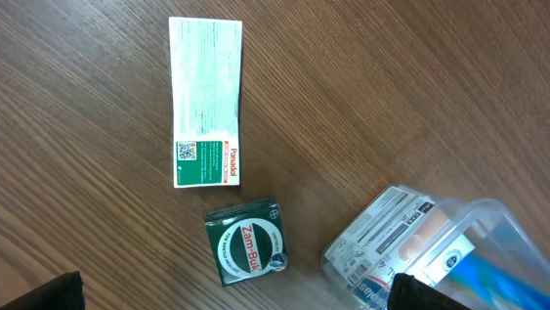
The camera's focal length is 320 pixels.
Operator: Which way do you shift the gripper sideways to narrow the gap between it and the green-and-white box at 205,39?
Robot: left
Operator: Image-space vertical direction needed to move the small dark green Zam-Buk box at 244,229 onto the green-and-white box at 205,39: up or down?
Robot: up
